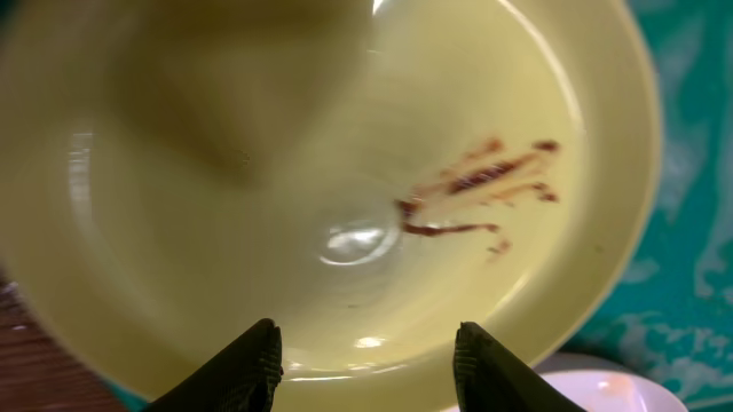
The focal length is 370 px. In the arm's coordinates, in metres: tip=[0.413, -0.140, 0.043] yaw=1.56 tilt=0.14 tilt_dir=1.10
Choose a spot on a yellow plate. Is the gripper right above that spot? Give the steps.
Yellow plate: pixel (227, 127)
Where the gripper would land: (349, 238)
Gap right in the picture ≈ -0.036 m
Gap up in the picture ≈ 0.042 m
Picture right, in the arm's axes = (cos(yaw), sin(yaw)) = (cos(1.56), sin(1.56)) = (0.011, 1.000)
Picture up, in the arm's axes = (-sin(yaw), cos(yaw)) = (-1.000, 0.011)
Move = gap right × picture right + gap up × picture up = -0.036 × (0.011, 1.000) + 0.042 × (-1.000, 0.011) = (-0.042, -0.036) m
Goal = tip + move = (0.413, -0.140) + (-0.042, -0.036) = (0.371, -0.176) m
Distance to move = √((-0.042)² + (-0.036)²) = 0.055 m
Lined up (within 0.02 m)? 0.055 ≥ 0.02, so no
